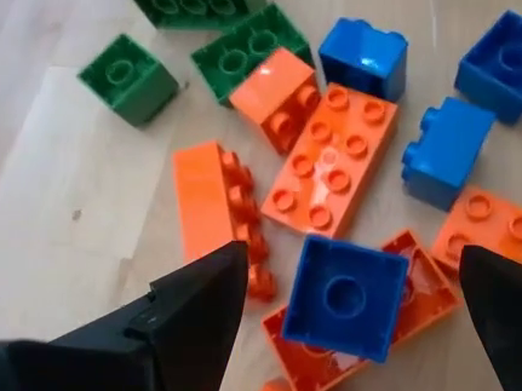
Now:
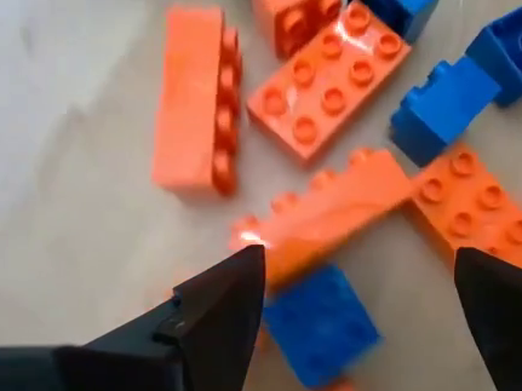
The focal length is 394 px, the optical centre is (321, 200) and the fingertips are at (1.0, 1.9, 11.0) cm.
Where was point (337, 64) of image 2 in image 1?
[331, 146]
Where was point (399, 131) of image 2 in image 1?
[412, 186]
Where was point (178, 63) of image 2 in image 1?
[190, 198]
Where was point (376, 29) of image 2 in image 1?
[357, 102]
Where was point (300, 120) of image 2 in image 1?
[312, 209]
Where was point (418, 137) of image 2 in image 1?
[430, 188]
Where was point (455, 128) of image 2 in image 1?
[462, 170]
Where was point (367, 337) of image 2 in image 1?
out of view
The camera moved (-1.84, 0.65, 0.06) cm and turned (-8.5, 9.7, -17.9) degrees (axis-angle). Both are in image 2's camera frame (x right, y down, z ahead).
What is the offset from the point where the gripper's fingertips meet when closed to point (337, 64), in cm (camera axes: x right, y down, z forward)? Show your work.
In image 1: (331, 146)
Lens distortion: small
Without the rotation = (331, 146) rotated by (8.5, -9.7, 17.9) degrees = (290, 80)
Disparity in x = 290 - 337 = -47 px
Pixels from centre = 290 - 321 = -31 px
Depth = (focal length * move right - pixels from centre * move ahead) / disparity = (394 * (-1.84) - (-31) * 0.06) / (-47) = (-724.96 - (-1.86)) / (-47) = -723.1 / (-47) = 15.4 cm
Right of the camera = (x - centre x) * depth / focal length = (337 - 321) * 15.4 / 394 = 0.6 cm
Down from the camera = (y - centre y) * depth / focal length = (64 - 200) * 15.4 / 394 = -5.3 cm
Offset = (right, down, depth) - fingertips = (0.6, -5.3, 15.4) - (1.0, 1.9, 11.0) = (-0.4, -7.2, 4.4) cm
Is that point where the fingertips would close? no
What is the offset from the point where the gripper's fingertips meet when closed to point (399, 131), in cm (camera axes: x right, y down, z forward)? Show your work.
In image 1: (412, 186)
Lens distortion: small
Without the rotation = (412, 186) rotated by (8.5, -9.7, 17.9) degrees = (354, 147)
Disparity in x = 354 - 399 = -45 px
Pixels from centre = 354 - 321 = 33 px
Depth = (focal length * move right - pixels from centre * move ahead) / disparity = (394 * (-1.84) - 33 * 0.06) / (-45) = (-724.96 - 1.98) / (-45) = -726.94 / (-45) = 16.2 cm
Right of the camera = (x - centre x) * depth / focal length = (399 - 321) * 16.2 / 394 = 3.2 cm
Down from the camera = (y - centre y) * depth / focal length = (131 - 200) * 16.2 / 394 = -2.8 cm
Offset = (right, down, depth) - fingertips = (3.2, -2.8, 16.2) - (1.0, 1.9, 11.0) = (2.2, -4.7, 5.2) cm
Is that point where the fingertips would close? no
